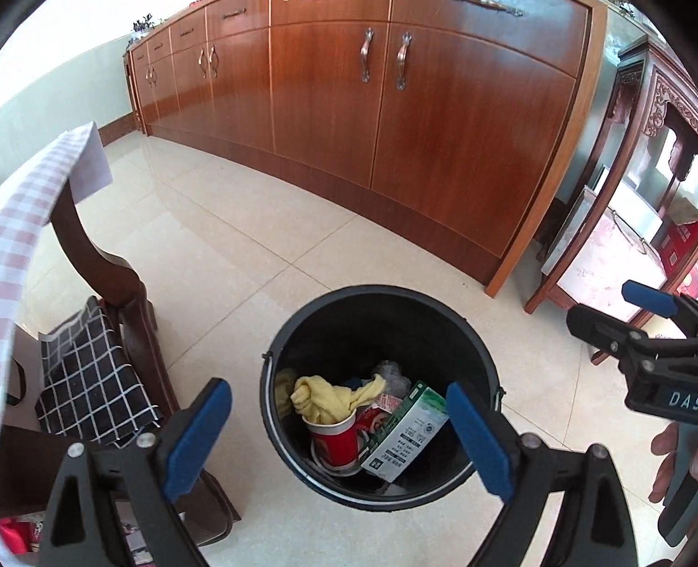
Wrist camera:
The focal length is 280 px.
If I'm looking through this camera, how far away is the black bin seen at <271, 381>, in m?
Somewhere near 0.24 meters.
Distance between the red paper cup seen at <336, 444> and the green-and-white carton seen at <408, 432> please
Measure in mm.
It's about 89 millimeters.
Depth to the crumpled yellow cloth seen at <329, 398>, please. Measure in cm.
The camera is 31 centimeters from the crumpled yellow cloth seen at <329, 398>.
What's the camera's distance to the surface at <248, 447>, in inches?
That's 16 inches.
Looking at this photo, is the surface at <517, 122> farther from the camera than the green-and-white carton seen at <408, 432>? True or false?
True
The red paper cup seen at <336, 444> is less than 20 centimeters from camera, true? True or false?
False
